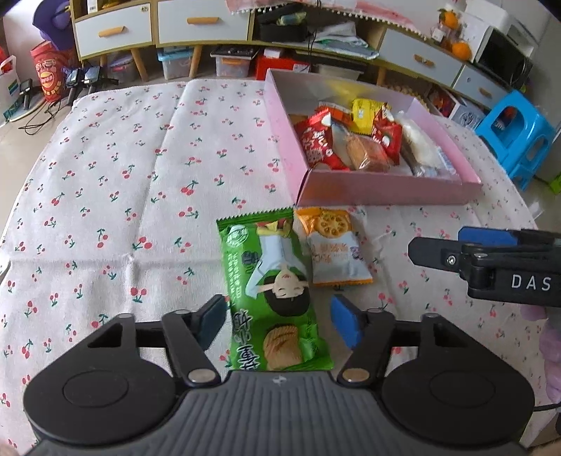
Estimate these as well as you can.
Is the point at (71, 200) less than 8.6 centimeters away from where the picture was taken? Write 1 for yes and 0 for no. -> 0
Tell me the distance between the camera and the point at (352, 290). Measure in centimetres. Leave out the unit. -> 19.5
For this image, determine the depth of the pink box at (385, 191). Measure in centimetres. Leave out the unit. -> 23.0
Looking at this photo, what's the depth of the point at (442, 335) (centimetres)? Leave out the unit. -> 7.8
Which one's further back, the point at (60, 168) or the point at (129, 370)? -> point at (60, 168)
